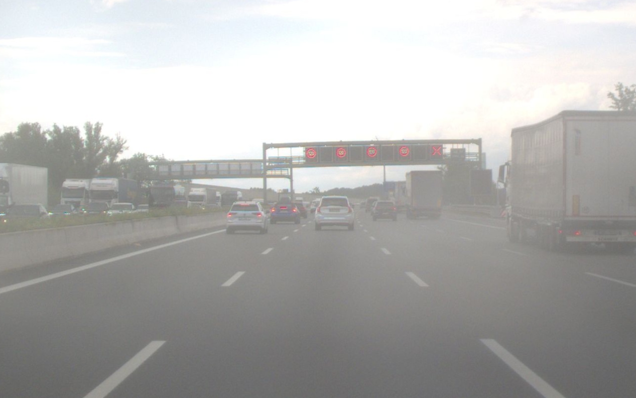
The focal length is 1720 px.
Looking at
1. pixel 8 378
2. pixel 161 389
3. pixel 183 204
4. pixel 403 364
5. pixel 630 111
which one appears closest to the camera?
pixel 161 389

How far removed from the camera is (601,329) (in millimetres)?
19525

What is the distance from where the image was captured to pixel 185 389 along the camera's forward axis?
1373cm

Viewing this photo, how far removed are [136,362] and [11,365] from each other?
1.14m

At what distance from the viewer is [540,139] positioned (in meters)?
46.6

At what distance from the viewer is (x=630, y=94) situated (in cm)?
4665

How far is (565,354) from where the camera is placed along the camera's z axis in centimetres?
1681

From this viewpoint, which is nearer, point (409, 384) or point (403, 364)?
point (409, 384)

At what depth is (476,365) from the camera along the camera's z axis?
15514 mm

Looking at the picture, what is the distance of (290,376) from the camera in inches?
570

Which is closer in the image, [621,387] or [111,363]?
[621,387]

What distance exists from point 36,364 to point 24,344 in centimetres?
273

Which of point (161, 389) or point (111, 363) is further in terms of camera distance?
point (111, 363)

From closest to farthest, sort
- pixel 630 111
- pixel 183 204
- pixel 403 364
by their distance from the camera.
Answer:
pixel 403 364, pixel 630 111, pixel 183 204

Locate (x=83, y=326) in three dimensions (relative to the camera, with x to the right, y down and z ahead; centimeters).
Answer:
(-278, 150, 2036)

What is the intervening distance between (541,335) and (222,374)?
5.41 m

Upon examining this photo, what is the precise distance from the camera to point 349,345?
17855 mm

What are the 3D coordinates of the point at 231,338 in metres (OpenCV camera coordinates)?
(-0.94, 1.51, 18.70)

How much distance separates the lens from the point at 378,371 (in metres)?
15.3

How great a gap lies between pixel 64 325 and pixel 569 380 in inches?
307

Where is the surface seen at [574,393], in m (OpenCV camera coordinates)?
(2.00, 1.51, 13.40)

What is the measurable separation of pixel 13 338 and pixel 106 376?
4.21 metres

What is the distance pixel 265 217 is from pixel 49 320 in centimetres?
5337
